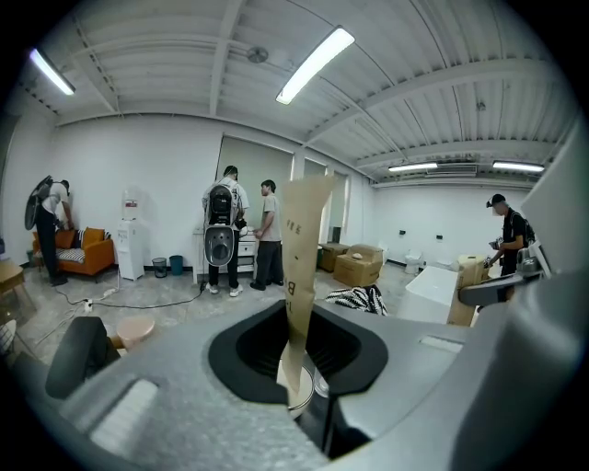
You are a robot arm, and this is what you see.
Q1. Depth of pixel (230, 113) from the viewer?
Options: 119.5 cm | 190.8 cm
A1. 190.8 cm

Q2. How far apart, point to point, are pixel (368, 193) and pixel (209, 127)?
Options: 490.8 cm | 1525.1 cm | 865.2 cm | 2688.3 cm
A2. 490.8 cm

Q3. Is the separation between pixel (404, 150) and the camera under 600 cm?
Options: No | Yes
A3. Yes

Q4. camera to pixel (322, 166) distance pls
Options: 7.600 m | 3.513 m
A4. 3.513 m

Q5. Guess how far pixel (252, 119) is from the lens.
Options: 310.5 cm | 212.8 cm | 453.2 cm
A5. 212.8 cm

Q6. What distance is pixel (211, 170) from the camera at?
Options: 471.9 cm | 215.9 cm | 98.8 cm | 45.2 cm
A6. 215.9 cm

